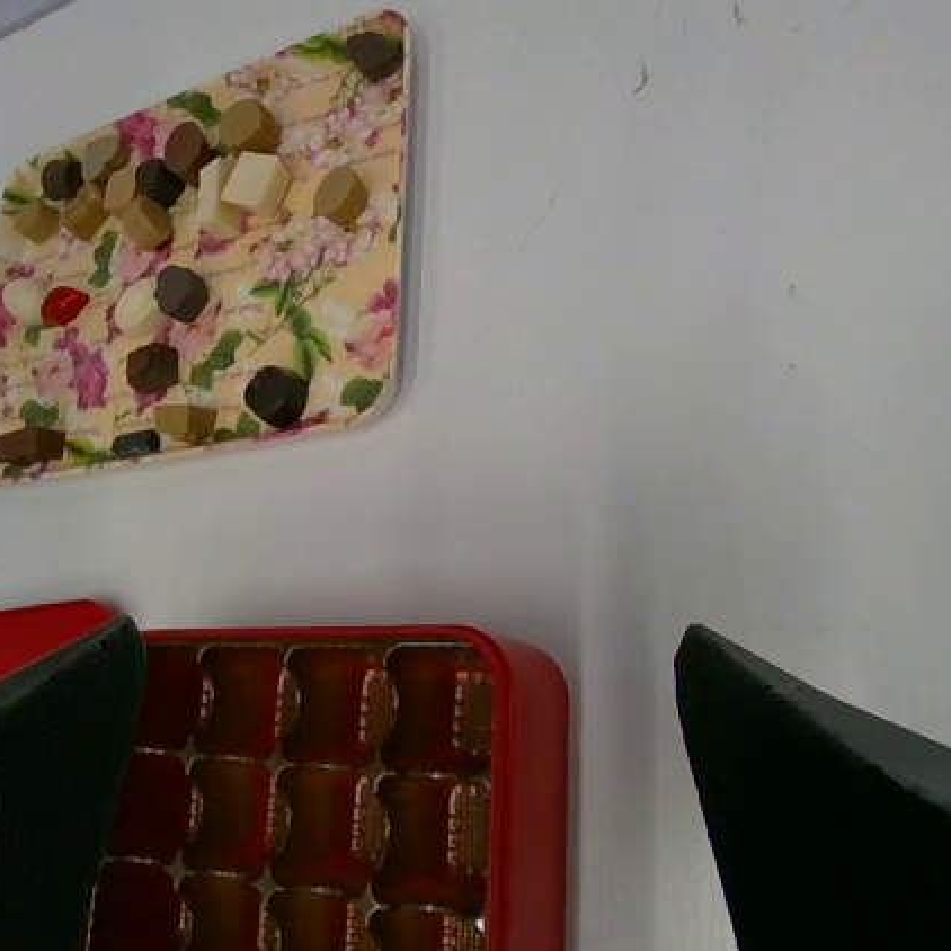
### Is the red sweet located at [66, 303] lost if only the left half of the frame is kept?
no

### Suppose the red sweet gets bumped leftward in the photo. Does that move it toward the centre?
no

